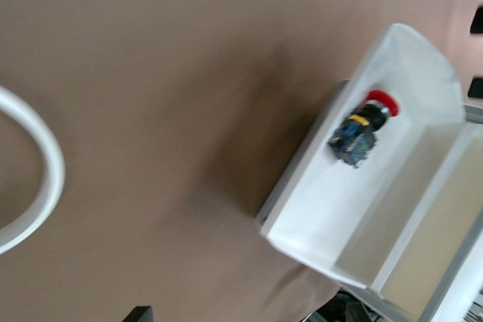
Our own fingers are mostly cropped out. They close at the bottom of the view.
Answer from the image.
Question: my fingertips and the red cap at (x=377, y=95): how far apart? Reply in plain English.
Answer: About 10.6 in straight-line.

